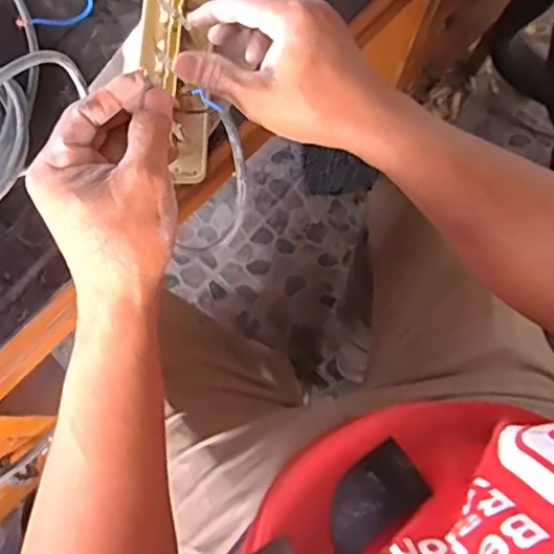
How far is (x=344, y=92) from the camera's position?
0.37m

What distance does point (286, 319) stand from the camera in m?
1.19

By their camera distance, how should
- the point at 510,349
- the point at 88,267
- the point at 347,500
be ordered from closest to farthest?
the point at 88,267, the point at 347,500, the point at 510,349

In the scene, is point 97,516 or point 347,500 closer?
point 97,516

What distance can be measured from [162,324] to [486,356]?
325mm

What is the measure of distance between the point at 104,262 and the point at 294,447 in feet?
1.08

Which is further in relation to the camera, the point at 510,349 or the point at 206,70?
the point at 510,349

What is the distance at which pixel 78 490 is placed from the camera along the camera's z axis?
340 millimetres

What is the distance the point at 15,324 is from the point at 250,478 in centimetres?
26.9

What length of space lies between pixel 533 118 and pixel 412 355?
828 millimetres

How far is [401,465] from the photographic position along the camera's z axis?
1.302 ft

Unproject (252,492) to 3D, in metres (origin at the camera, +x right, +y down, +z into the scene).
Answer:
(-0.024, 0.181, 0.586)

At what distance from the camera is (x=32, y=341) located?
16.60 inches

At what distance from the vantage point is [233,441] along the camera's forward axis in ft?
2.01

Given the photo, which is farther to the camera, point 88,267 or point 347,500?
point 347,500

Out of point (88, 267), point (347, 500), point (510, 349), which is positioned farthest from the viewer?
point (510, 349)

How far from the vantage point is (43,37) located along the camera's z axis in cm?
45.9

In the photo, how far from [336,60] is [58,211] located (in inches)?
7.38

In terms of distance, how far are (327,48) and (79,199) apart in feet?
0.57

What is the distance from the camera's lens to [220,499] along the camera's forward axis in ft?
1.94

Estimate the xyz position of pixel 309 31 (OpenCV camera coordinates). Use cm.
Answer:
(1.9, -15.0, 36.7)

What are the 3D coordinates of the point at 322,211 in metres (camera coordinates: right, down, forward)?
(0.085, -0.138, 1.262)

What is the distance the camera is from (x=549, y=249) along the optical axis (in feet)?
1.33
